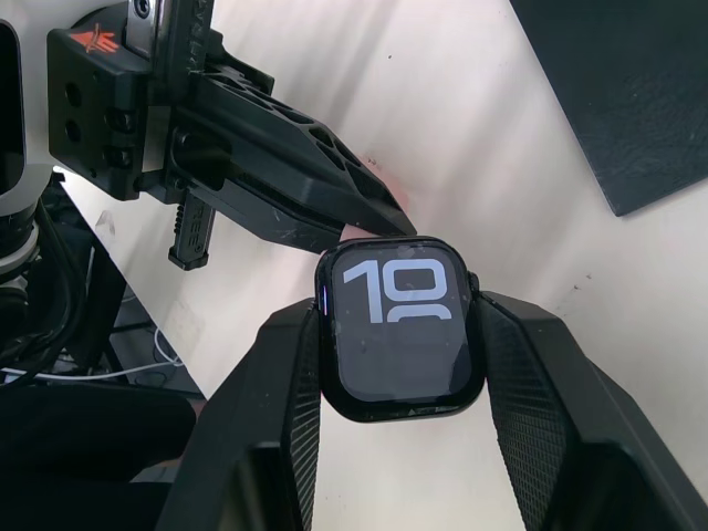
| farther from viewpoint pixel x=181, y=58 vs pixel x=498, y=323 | pixel x=181, y=58 |
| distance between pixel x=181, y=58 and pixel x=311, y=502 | 4 inches |
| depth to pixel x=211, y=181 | 5 inches |
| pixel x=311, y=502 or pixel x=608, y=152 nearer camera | pixel x=311, y=502 |
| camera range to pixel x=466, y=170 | 7 inches |
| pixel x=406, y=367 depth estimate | 4 inches |
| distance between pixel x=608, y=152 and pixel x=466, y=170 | 2 inches |
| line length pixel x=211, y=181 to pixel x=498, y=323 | 3 inches |
